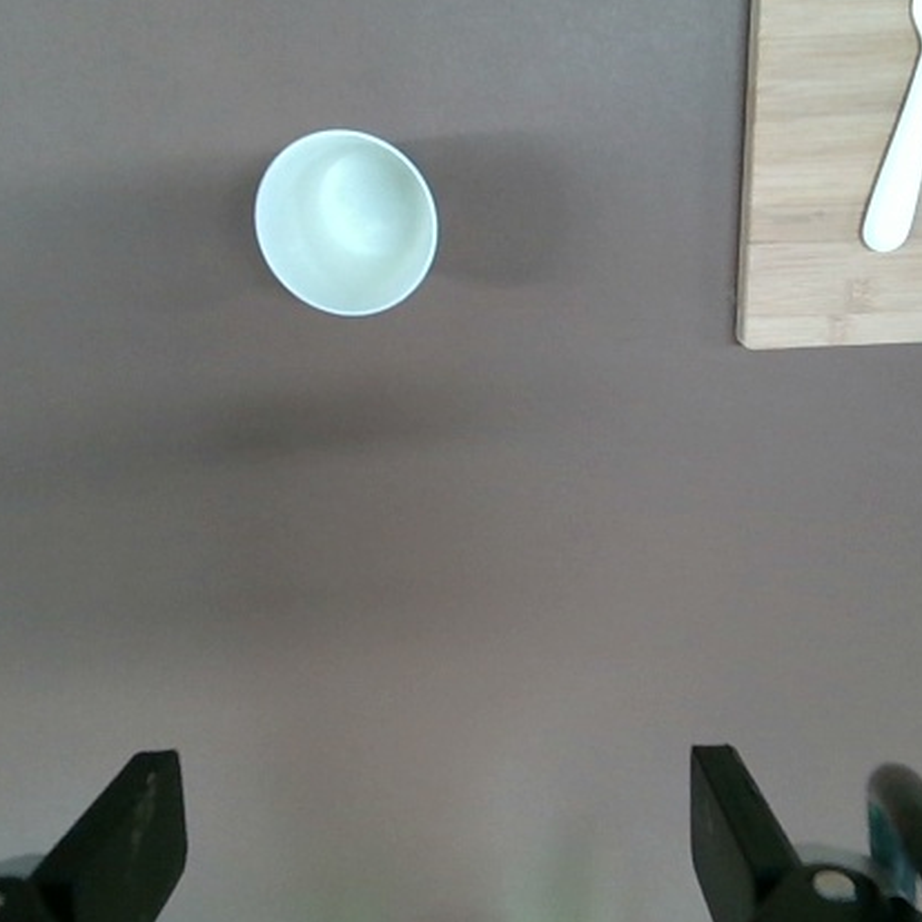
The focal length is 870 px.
After giving the photo a quarter turn to the left, is the gripper below or above the cup at pixel x=346, y=219?
a. above
b. below

a.

If the gripper needs to retreat from the cup at pixel x=346, y=219, does it go left or right from the camera's viewpoint?
a. left
b. right

b.

